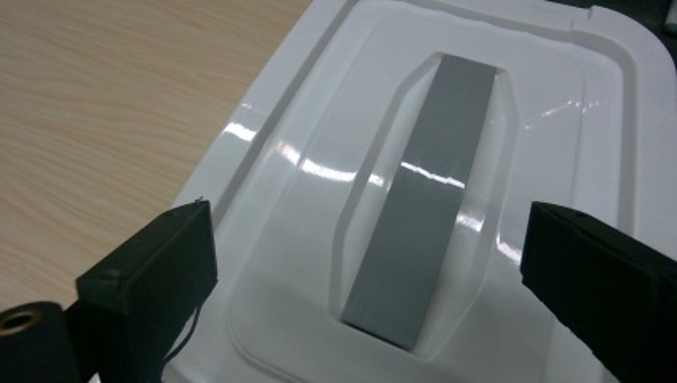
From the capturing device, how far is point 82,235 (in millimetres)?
265

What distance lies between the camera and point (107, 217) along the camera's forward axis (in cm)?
27.1

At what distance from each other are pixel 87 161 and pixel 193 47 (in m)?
0.150

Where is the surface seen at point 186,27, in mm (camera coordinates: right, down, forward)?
(-160, -172, 363)

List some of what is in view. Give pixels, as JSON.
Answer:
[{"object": "white plastic box lid", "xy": [272, 198]}]

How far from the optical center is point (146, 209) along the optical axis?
0.895ft

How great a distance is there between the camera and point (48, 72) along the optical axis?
340 mm

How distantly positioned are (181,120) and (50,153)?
114mm

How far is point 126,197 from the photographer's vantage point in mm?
278

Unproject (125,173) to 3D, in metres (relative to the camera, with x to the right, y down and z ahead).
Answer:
(-0.177, -0.015, 0.288)

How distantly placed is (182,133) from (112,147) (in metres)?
0.061

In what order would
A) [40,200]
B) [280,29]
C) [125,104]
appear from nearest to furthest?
[40,200], [125,104], [280,29]

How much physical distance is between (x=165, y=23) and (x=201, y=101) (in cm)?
12.3

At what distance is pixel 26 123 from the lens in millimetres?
314

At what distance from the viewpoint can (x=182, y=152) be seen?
0.296 meters

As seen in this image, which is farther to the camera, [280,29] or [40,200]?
[280,29]

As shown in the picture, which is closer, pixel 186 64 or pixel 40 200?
pixel 40 200

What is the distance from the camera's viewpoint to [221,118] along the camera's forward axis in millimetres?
310
